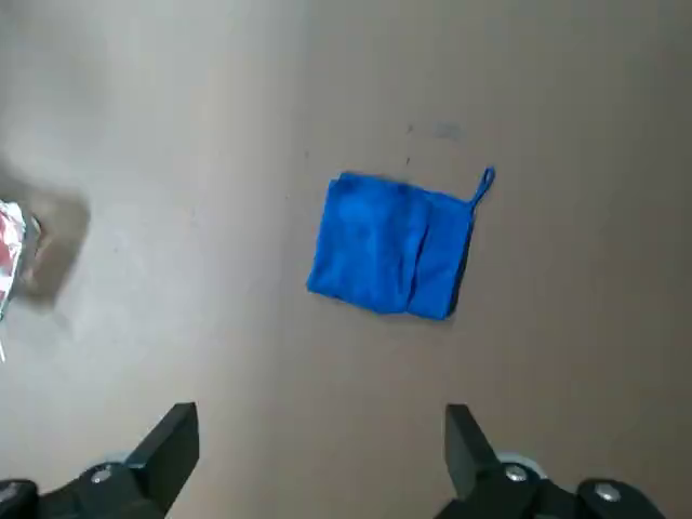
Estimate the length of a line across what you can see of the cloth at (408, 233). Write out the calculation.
True size ≈ 17.0 cm
Opposite edges: (323, 215), (467, 247)
Size in pixels = sqrt((467 - 323)^2 + (247 - 215)^2) = 148 px
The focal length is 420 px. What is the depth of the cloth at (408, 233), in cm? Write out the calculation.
Depth = focal length * true size / size in pixels = 420 * 17.0 / 148 = 48.2 cm
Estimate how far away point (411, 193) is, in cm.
47.9
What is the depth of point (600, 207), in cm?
47.4
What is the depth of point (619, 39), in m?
0.45
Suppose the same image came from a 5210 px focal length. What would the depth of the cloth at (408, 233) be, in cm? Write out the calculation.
Depth = focal length * true size / size in pixels = 5210 * 17.0 / 148 = 598.4 cm
